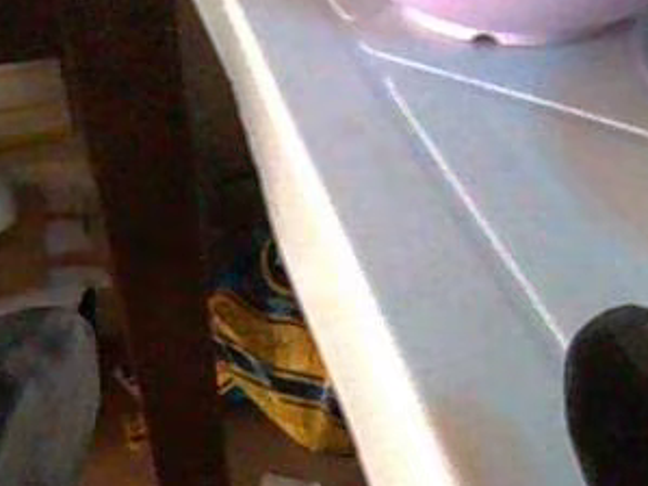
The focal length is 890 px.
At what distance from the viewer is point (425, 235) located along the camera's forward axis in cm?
20.1

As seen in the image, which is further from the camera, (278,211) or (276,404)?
(276,404)

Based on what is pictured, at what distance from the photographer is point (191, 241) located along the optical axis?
1.857ft

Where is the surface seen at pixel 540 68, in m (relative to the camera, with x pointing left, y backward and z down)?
(-0.062, -0.259, -0.050)

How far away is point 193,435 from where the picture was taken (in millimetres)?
698

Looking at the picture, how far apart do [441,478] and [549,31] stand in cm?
15.2

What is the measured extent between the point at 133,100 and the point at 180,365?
223 mm

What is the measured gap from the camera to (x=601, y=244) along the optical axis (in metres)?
0.197

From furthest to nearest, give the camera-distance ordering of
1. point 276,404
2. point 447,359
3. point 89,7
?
point 276,404
point 89,7
point 447,359

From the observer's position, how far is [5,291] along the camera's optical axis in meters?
0.835

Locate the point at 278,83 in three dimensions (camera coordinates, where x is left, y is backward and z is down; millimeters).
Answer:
(14, -261, -46)

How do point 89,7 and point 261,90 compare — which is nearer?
point 261,90

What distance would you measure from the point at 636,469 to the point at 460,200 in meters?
0.130

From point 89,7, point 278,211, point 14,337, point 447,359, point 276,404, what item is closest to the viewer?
point 14,337

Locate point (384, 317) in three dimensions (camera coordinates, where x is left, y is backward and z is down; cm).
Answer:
(-1.2, -17.9, 1.5)

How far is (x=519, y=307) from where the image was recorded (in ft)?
0.592

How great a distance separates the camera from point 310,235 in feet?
0.719

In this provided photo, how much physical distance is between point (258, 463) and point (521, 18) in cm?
77.0

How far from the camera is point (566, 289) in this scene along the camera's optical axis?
0.606 feet

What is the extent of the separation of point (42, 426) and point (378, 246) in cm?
12.4

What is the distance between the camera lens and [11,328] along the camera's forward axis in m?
0.087

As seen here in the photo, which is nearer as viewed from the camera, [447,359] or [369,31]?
[447,359]

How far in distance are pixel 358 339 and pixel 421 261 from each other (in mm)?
23
